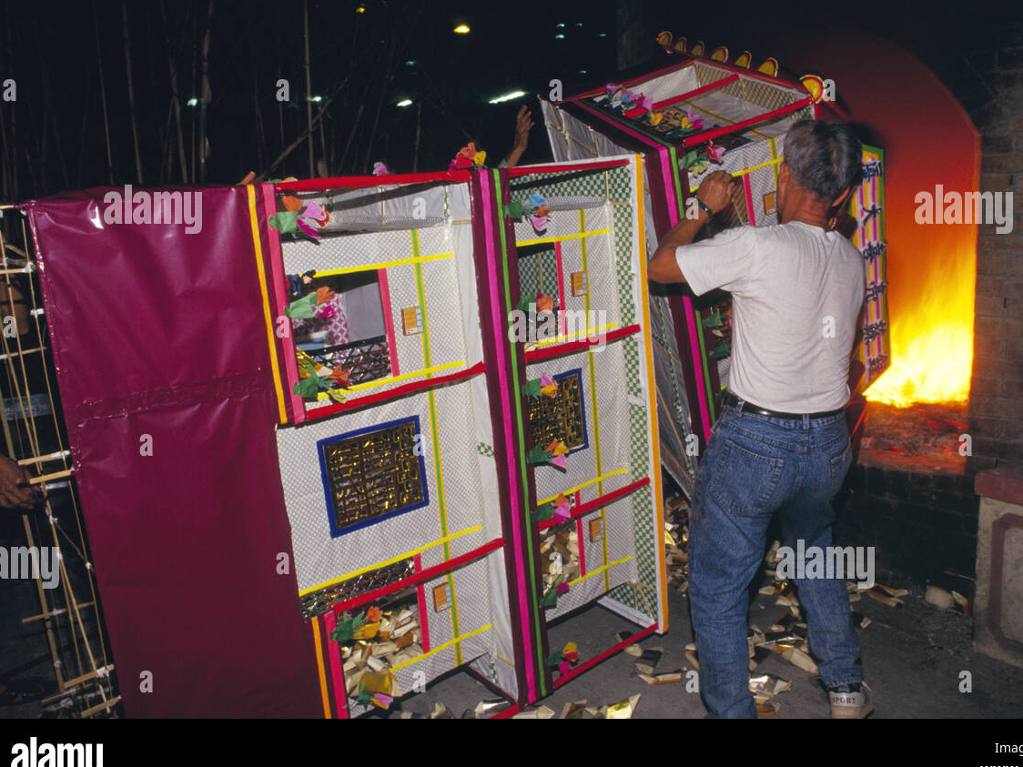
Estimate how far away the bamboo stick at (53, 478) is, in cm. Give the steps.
Opposite edges: (28, 482), (72, 473)
Real size ≈ 16.2 cm
Size in the image = √((72 - 28)² + (482 - 473)²) = 45 px
Focal length ≈ 730 px
Distance from the camera = focal length · real size / size in the image = 730 · 16.2 / 45 = 262.8 cm
